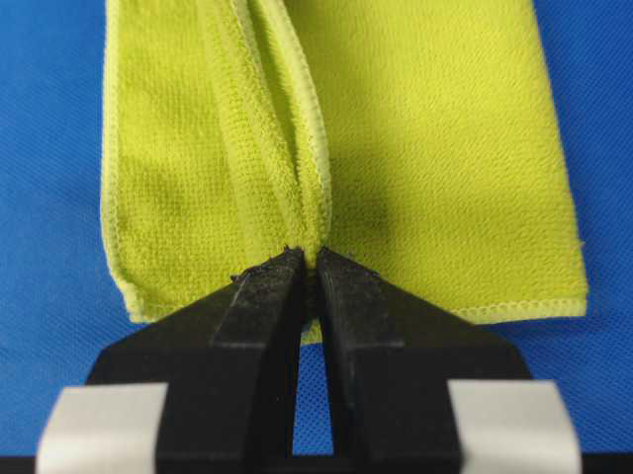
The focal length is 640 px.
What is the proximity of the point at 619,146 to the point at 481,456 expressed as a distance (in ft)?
0.553

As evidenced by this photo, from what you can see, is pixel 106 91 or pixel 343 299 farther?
pixel 106 91

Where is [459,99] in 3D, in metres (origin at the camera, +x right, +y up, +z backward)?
(0.045, 0.045, -0.198)

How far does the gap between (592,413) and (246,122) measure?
0.134 metres

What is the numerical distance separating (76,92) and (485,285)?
0.155m

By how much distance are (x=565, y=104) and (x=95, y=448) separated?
19.3 centimetres

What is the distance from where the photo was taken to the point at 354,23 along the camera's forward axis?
20.5 centimetres

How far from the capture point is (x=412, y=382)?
0.081 meters

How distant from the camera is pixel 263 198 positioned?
17.6cm

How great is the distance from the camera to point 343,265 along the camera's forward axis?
0.468ft

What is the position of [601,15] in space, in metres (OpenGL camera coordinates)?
(0.101, 0.081, -0.225)

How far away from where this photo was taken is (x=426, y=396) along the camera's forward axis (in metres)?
0.079

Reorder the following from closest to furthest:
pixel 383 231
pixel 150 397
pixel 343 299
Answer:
pixel 150 397 → pixel 343 299 → pixel 383 231

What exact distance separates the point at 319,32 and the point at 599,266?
0.116 m

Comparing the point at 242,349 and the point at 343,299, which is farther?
the point at 343,299

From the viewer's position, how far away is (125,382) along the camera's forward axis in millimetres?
79

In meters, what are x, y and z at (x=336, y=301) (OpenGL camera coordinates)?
(0.005, -0.010, -0.120)

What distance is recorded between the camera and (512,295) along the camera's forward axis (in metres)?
0.183

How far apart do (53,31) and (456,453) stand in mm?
217

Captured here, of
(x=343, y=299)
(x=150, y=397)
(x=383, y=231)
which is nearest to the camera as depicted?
(x=150, y=397)

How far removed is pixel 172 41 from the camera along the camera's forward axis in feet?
0.658

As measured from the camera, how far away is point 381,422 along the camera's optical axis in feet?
0.264

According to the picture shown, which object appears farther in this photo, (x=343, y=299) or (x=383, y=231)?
(x=383, y=231)
